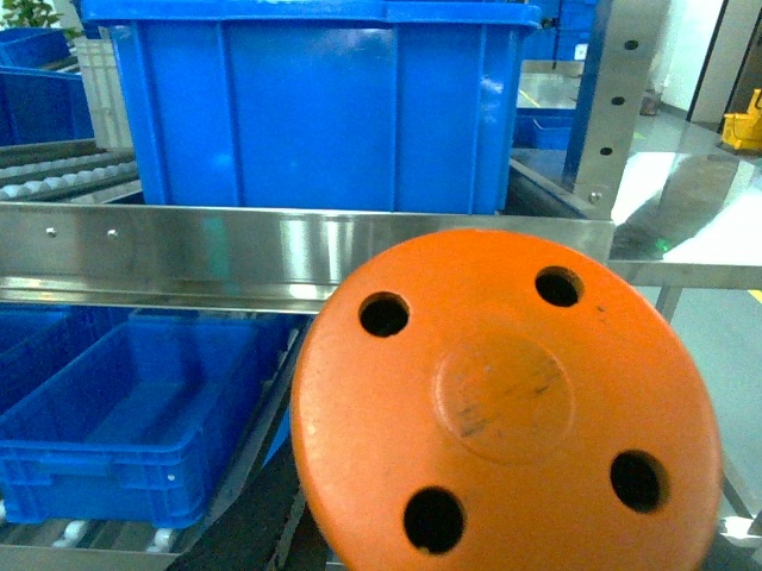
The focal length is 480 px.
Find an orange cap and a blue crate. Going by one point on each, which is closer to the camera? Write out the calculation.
Orange cap: pixel (501, 411), depth ≈ 7.4 cm
Blue crate: pixel (316, 104), depth ≈ 37.9 cm
Comparison: 7.4 < 37.9
Closer: orange cap
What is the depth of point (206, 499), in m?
0.78
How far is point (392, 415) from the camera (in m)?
0.07
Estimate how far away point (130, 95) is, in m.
0.39
